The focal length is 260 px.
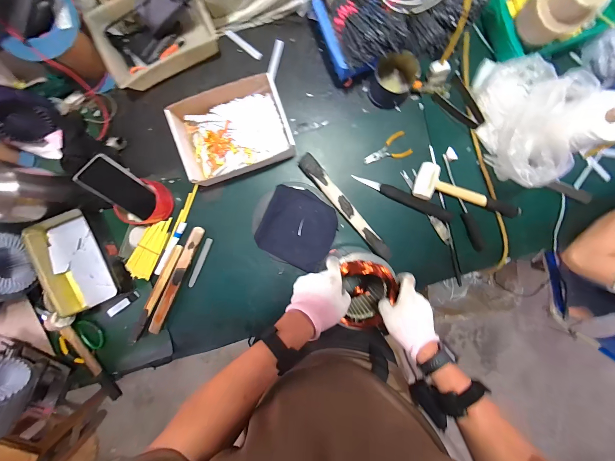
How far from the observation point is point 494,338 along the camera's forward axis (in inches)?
58.76

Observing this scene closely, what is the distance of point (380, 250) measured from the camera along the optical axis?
0.630 m

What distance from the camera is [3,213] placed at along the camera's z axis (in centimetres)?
51.0

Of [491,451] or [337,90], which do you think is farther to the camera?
[337,90]

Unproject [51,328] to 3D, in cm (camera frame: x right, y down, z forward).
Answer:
(-63.6, 24.3, 65.6)

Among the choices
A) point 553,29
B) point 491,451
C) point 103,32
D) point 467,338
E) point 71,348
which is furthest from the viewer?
point 467,338

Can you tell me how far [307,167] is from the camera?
62.3 centimetres

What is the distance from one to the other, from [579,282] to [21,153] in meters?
1.785

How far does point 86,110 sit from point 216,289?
53.9cm

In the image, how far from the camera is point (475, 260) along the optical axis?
2.206 feet

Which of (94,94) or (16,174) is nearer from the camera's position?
(16,174)

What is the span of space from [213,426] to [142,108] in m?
0.681

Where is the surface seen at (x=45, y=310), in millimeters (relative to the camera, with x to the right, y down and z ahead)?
(-655, 199, 660)

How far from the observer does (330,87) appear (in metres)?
0.650

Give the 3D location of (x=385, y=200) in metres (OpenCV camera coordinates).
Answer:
(0.200, -0.078, 0.677)

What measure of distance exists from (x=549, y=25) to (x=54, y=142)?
41.52 inches

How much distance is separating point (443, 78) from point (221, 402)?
77.7 centimetres

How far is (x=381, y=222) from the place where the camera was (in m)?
0.697

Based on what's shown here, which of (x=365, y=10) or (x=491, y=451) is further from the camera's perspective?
(x=365, y=10)

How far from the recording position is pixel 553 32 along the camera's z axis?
51.3 cm

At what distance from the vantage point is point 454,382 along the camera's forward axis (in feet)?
1.292

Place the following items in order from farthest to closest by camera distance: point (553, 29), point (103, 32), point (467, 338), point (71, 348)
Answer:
point (467, 338), point (71, 348), point (103, 32), point (553, 29)

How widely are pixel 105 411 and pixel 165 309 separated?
4.780 ft
